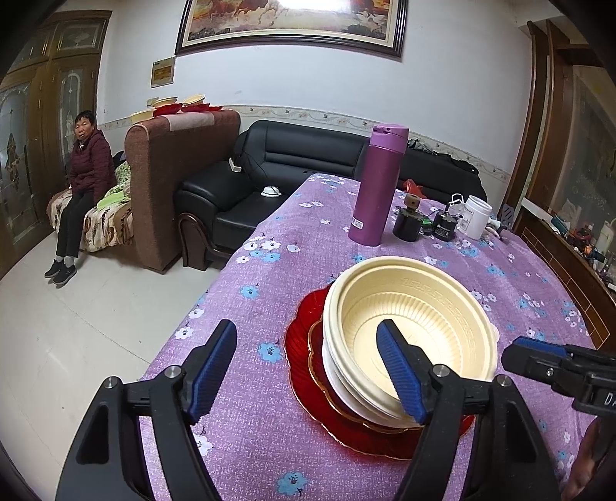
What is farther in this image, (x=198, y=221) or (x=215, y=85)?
(x=215, y=85)

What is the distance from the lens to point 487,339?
138 mm

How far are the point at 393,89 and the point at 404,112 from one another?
0.200 m

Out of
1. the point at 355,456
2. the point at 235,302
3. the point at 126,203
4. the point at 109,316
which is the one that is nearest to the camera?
the point at 355,456

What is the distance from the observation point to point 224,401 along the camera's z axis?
0.164m

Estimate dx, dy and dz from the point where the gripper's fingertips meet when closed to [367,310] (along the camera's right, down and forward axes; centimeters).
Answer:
(5.3, 1.0, 7.0)

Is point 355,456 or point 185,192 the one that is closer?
point 355,456

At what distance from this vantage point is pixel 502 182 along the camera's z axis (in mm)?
1456

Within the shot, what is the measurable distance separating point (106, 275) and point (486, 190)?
3.014 metres

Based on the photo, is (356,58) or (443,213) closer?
(443,213)

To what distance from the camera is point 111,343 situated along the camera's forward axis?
32.99 inches

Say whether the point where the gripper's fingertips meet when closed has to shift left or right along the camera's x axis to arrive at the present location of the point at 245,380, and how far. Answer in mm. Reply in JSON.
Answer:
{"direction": "left", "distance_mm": 55}

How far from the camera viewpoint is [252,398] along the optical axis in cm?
17.4

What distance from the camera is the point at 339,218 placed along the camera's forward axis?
501 millimetres

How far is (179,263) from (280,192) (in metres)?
0.830

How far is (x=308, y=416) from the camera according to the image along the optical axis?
6.71 inches

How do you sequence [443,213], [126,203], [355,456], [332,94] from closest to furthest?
[355,456] → [443,213] → [126,203] → [332,94]

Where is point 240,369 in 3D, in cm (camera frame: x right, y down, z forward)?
(-6.1, 10.1, 19.3)

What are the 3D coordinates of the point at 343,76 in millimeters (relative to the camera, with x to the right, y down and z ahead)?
(267, -1361, 1360)

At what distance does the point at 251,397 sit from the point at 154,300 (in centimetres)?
126.9

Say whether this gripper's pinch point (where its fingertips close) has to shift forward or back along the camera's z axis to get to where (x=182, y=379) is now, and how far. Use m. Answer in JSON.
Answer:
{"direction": "back", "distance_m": 0.064}

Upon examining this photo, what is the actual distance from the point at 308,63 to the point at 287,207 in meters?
1.611

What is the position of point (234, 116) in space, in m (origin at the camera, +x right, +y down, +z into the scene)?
(-0.565, -1.098, 1.525)

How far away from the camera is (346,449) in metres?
0.146

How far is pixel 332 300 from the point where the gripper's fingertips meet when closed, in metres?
0.032

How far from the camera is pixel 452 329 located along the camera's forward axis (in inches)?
7.07

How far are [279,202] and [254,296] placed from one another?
4.003ft
